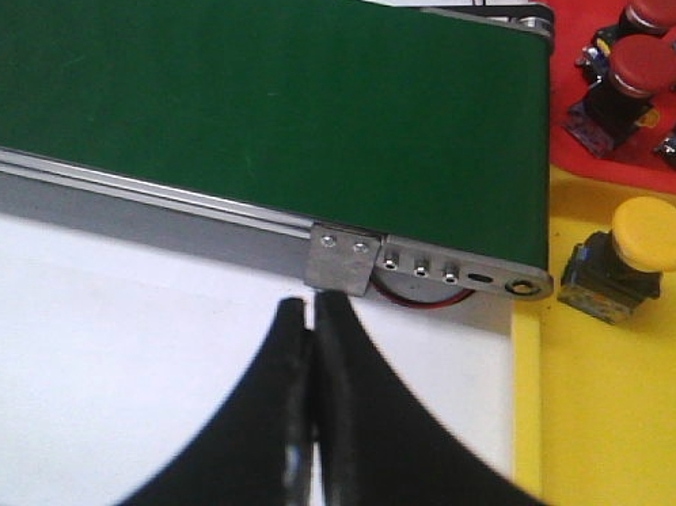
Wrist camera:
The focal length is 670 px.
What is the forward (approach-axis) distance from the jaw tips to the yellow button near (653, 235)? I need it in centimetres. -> 18.1 centimetres more.
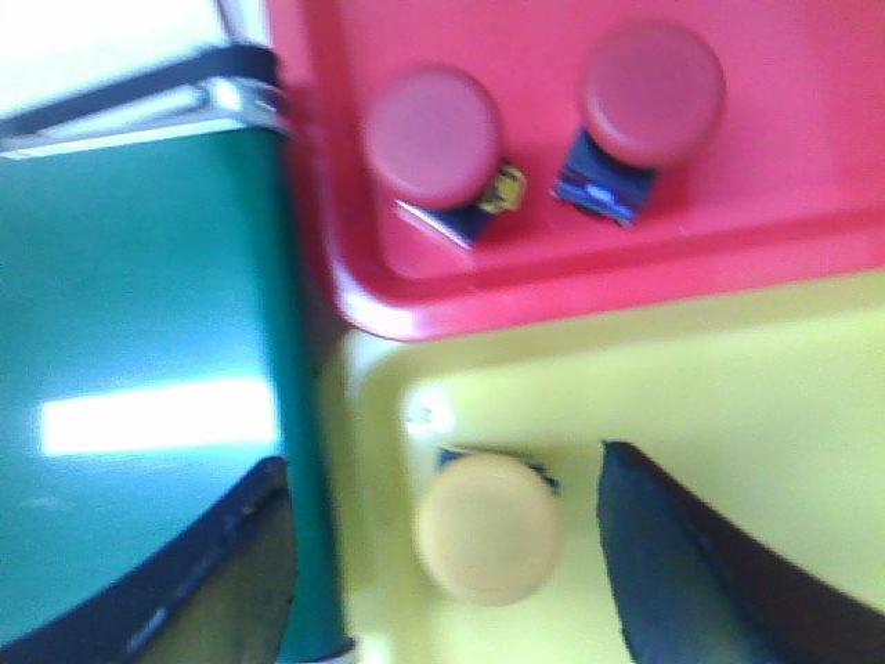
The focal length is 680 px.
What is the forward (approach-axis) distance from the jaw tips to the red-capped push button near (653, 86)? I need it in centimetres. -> 9.2 centimetres more.
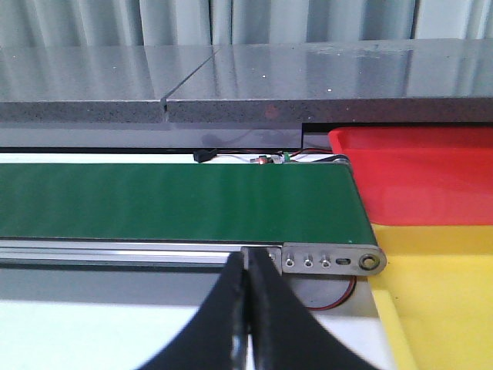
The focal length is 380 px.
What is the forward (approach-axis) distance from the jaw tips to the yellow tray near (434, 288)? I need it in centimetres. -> 19.4 centimetres more.
